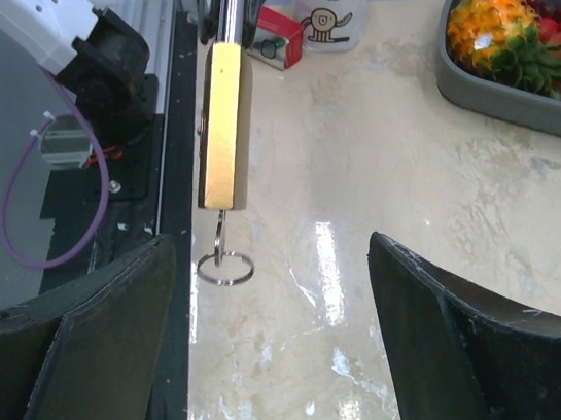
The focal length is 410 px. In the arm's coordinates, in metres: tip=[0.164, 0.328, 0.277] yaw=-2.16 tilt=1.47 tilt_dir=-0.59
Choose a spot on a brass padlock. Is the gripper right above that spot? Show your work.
Brass padlock: at (229, 71)
Going straight down, the gripper lands at: (273, 374)
Offset right in the image ~ -0.013 m
Offset up in the image ~ 0.028 m
Image right, in the arm's axes = (cos(yaw), sin(yaw)) = (cos(-2.16), sin(-2.16)) = (-0.556, -0.831)
Image up, in the arm's axes = (-sin(yaw), cos(yaw)) = (0.831, -0.556)
Move = offset right * image right + offset up * image up = -0.013 * (-0.556, -0.831) + 0.028 * (0.831, -0.556) = (0.030, -0.005) m
Target = tip + move = (0.164, 0.328) + (0.030, -0.005) = (0.194, 0.323) m
Length of the move = sqrt(0.030**2 + (-0.005)**2) = 0.030 m
Lined up (within 0.02 m)? 0.030 >= 0.02, so no
